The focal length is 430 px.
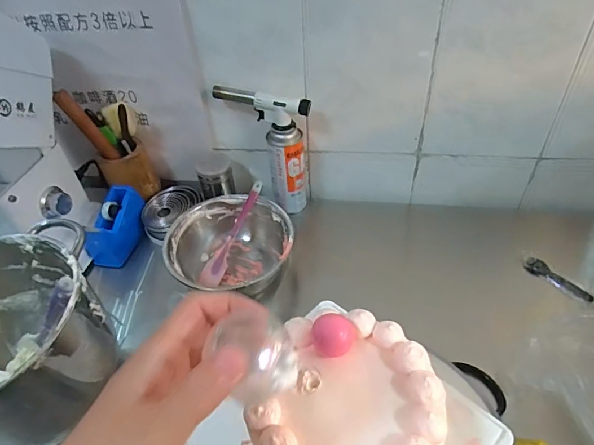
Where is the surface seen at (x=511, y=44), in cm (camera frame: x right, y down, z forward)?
(31.4, -26.1, 64.0)

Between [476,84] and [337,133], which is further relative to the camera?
[337,133]

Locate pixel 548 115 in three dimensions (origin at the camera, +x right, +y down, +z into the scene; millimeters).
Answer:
(398, -170, 694)

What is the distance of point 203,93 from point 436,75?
388 mm

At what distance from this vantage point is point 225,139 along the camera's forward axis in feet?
2.628

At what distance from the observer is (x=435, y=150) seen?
0.768 meters

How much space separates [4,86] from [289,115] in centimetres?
42.9

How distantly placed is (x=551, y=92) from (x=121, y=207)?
29.05 inches

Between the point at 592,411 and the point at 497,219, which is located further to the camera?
the point at 497,219

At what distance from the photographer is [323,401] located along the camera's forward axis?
0.341 m

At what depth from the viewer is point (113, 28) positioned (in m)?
0.696

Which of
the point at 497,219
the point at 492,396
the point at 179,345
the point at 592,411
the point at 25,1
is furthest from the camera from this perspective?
the point at 497,219

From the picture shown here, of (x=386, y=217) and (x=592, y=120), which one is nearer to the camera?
(x=592, y=120)

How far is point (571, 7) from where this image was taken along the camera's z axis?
59.1cm

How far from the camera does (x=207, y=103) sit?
0.757m

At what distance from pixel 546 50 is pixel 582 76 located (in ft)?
0.227

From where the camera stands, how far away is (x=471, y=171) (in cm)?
78.6

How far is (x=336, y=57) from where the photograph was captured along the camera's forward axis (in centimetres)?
69.0

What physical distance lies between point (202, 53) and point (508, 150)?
0.542 meters

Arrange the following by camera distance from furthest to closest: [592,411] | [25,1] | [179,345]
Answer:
1. [25,1]
2. [592,411]
3. [179,345]

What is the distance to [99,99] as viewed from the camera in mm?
793

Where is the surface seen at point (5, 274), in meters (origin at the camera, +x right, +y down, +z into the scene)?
(-0.395, 0.070, 0.562)

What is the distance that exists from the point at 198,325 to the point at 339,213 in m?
0.675
